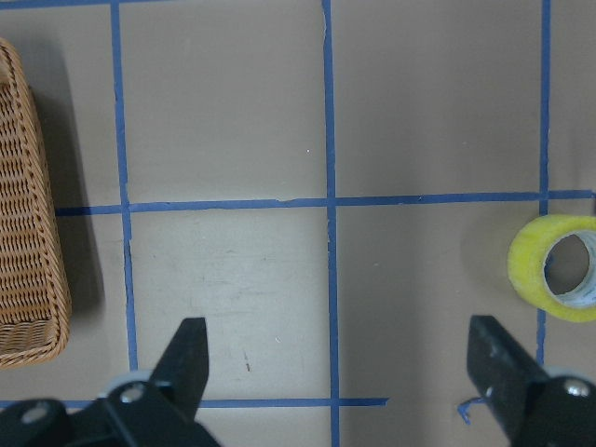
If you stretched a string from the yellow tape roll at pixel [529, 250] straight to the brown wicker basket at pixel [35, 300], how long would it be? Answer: approximately 0.550 m
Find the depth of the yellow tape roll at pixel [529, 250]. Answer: approximately 0.455 m
